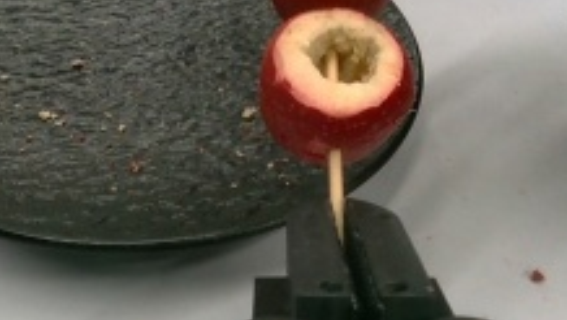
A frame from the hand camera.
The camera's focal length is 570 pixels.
### The surface at (560, 170) from the surface at (500, 253), distance in metres?
0.055

### camera to the surface at (518, 269) distance pls
Give it in metres.
0.186

### Less than 0.4 m from the camera: is that where the surface at (560, 170) is?
yep

### How far apart, point to point, are the surface at (518, 269) and the surface at (516, 310) in metres?
0.017

### Out of the surface at (482, 120) and the surface at (9, 232), which one is the farther away?
surface at (482, 120)

### In terms of depth, which comes first from the camera: the surface at (360, 120) or the surface at (500, 253)?
surface at (360, 120)

